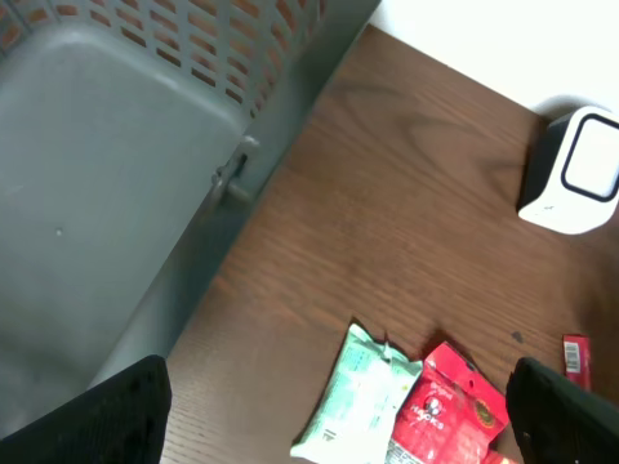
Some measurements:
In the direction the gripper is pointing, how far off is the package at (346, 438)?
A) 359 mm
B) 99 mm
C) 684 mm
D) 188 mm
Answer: D)
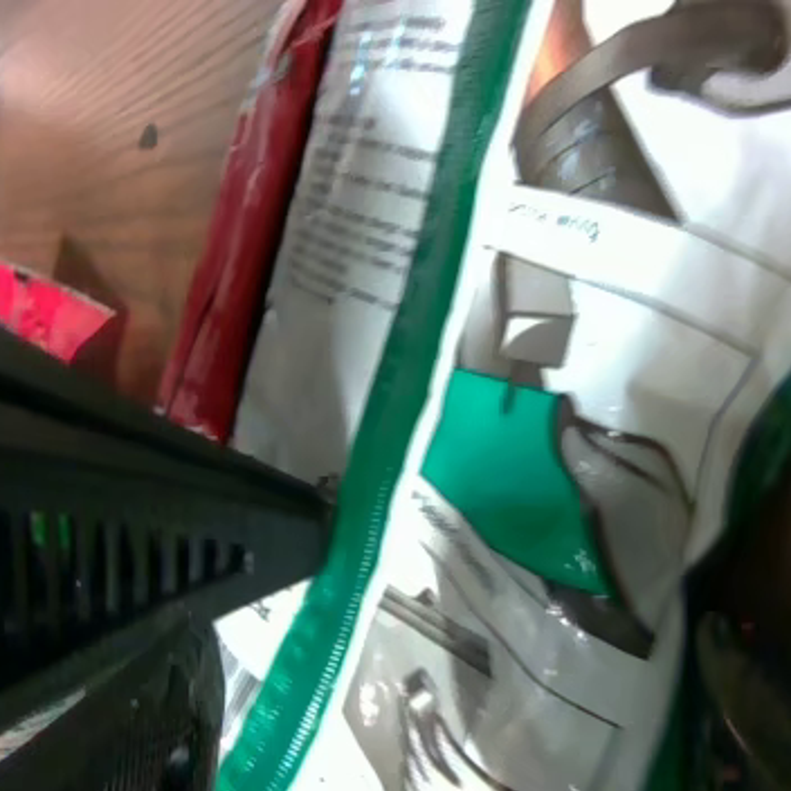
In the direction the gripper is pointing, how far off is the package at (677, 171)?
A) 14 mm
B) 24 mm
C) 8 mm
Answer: B)
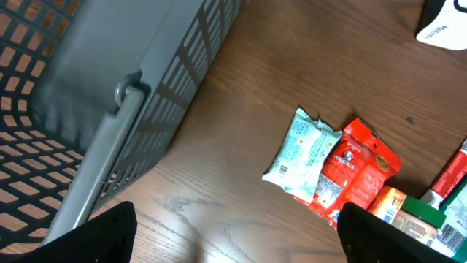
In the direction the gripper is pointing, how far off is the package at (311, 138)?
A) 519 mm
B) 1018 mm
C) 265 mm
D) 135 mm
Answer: C)
